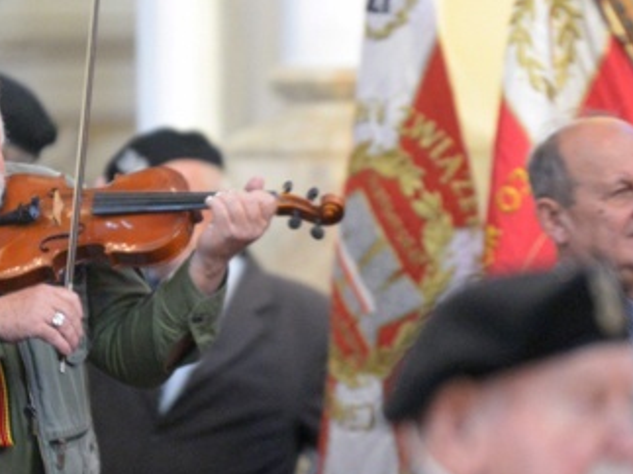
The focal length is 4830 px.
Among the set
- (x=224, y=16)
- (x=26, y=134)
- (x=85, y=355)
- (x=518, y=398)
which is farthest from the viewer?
(x=224, y=16)

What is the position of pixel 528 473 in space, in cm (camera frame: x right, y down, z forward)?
(19, 21, 430)

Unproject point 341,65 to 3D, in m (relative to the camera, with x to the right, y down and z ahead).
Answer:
(0.08, -0.52, 14.51)

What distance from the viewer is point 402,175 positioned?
37.6 ft

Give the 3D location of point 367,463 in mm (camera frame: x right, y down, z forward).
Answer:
(116, 515, 10985)

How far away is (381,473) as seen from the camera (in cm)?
1096

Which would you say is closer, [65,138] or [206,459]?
[206,459]

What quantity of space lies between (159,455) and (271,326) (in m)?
0.63

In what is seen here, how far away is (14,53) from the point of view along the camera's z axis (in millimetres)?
18333

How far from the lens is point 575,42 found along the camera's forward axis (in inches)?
446

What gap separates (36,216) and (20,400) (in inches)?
13.9

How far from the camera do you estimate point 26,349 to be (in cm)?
814

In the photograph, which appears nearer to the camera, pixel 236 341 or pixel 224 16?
pixel 236 341

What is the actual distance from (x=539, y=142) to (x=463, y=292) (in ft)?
16.7

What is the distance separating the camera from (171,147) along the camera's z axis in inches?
461

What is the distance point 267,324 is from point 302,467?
2.15m

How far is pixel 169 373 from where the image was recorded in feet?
27.6

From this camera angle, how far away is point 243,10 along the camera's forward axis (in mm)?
15971

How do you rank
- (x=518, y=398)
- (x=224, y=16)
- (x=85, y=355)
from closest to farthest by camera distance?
1. (x=518, y=398)
2. (x=85, y=355)
3. (x=224, y=16)

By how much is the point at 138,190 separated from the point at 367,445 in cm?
255

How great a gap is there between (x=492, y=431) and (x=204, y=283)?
4.04m

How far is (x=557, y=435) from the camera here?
14.1 feet

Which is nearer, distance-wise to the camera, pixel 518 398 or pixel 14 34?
pixel 518 398
